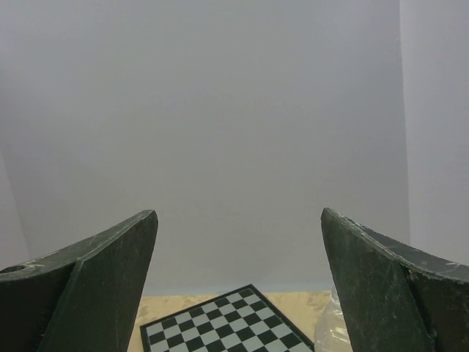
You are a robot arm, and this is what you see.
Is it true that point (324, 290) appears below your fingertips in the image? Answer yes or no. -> yes
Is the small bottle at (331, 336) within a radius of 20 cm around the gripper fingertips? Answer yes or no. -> no
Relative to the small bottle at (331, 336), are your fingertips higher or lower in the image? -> higher
